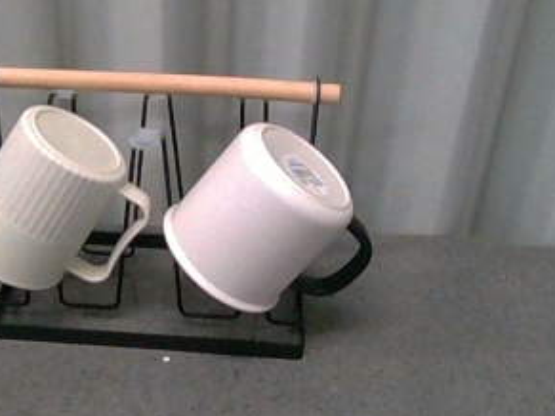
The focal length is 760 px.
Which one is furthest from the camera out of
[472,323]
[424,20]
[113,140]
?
[424,20]

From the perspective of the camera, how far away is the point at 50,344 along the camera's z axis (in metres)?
0.531

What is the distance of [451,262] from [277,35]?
0.247 metres

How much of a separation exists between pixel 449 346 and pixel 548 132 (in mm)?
238

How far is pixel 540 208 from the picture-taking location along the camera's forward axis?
2.402ft

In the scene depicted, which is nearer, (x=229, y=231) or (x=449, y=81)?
(x=229, y=231)

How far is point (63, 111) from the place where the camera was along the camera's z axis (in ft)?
1.627

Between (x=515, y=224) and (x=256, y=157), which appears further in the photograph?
(x=515, y=224)

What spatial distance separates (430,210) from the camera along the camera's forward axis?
720 millimetres

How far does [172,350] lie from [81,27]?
0.915 ft

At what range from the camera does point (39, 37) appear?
603 mm

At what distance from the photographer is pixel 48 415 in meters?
0.469

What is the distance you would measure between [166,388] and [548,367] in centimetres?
27.1

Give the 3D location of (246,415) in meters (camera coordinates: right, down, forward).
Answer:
(-0.020, 0.133, 0.490)

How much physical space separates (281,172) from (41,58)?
27.5 centimetres

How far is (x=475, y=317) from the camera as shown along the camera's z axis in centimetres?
61.4

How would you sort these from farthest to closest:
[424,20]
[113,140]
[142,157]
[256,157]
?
[424,20] > [113,140] > [142,157] > [256,157]

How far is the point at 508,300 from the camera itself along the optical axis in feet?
2.094

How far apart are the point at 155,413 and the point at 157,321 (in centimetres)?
9.2

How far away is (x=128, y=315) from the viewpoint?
563 millimetres

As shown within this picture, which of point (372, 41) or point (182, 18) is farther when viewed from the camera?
point (372, 41)

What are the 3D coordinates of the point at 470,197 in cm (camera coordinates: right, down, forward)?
(17.5, -0.9, 73.4)

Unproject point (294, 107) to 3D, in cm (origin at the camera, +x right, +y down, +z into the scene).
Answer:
(1.0, -7.0, 53.7)
